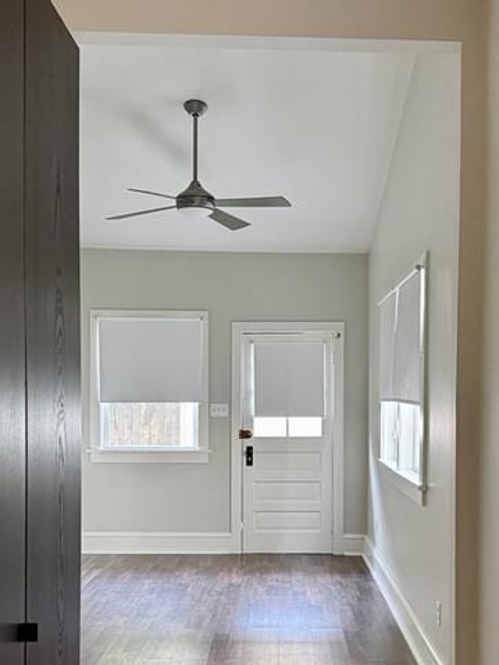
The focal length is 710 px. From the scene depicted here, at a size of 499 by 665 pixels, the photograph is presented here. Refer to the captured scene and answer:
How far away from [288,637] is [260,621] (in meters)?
0.35

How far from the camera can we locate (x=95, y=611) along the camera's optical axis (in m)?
4.50

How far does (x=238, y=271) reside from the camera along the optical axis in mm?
6475

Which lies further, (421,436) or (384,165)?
(384,165)

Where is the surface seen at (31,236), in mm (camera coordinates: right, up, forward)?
(-461, 200, 1540)

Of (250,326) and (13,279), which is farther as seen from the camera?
(250,326)

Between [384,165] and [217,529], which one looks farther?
[217,529]

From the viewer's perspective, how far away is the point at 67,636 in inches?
68.4

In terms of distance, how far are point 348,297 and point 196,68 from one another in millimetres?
2781

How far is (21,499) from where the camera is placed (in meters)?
1.43

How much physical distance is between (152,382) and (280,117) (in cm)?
273

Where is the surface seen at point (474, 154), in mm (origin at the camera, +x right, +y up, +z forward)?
(838, 656, 2701)

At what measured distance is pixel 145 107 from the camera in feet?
14.9

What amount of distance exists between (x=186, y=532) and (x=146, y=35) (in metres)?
4.59

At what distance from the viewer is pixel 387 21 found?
2655 mm

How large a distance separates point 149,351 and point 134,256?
0.87 m

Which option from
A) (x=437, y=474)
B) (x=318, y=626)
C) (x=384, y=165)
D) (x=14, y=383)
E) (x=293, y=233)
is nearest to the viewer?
(x=14, y=383)

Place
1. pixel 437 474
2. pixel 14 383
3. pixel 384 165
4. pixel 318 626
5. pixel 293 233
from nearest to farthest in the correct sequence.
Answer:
pixel 14 383
pixel 437 474
pixel 318 626
pixel 384 165
pixel 293 233

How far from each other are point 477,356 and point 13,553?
6.03 feet

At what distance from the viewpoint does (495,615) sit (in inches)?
91.5

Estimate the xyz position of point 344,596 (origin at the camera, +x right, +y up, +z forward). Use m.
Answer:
(0.67, -1.86, 4.84)

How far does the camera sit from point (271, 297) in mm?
6450

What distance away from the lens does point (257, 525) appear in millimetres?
6276
